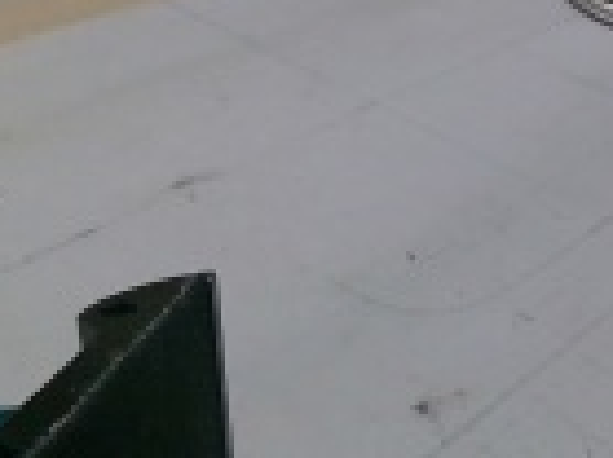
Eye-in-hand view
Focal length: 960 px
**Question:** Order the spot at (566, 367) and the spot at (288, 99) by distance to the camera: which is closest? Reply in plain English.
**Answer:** Looks like the spot at (566, 367).

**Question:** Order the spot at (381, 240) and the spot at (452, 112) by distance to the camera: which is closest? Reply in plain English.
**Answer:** Looks like the spot at (381, 240).

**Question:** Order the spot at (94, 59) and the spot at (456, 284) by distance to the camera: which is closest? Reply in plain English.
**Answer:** Looks like the spot at (456, 284).

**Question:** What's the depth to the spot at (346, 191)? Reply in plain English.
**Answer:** Maybe 0.30 m.

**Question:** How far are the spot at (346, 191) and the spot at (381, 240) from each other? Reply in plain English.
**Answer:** I get 0.03 m.

